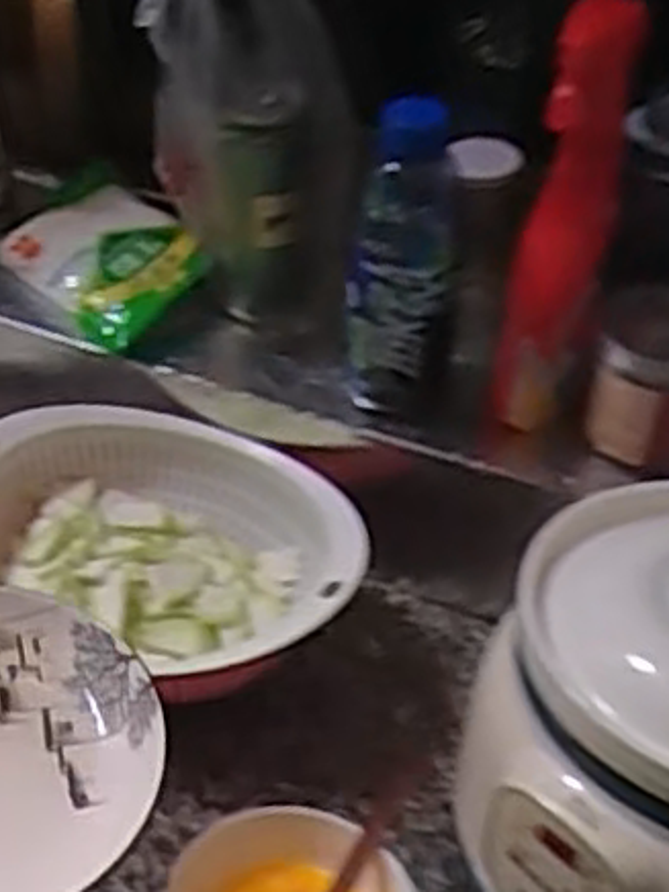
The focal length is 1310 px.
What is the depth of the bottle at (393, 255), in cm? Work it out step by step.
Edge pixels: (423, 95), (383, 415)
Physical size ~ 20.5 cm
Apparent size = sqrt((423 - 383)**2 + (415 - 95)**2) = 322 px
Depth = focal length * physical size / apparent size = 1310 * 20.5 / 322 = 83.4 cm
